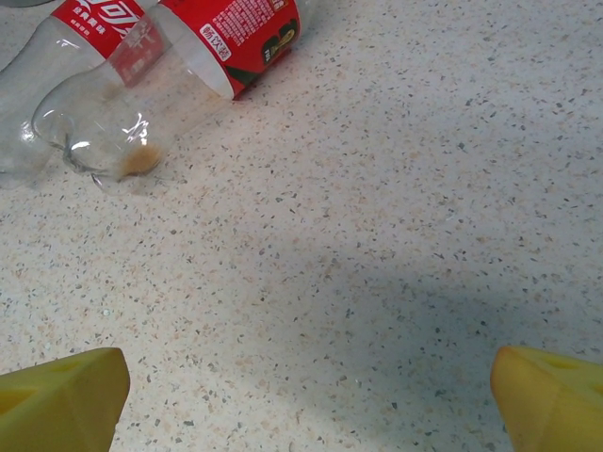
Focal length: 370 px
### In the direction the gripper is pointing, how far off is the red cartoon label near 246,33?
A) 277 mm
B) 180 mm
B)

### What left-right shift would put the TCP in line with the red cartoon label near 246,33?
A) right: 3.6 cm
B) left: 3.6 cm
B)

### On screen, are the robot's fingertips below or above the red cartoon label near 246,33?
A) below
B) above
A)

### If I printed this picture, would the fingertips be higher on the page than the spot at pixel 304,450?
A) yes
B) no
A)

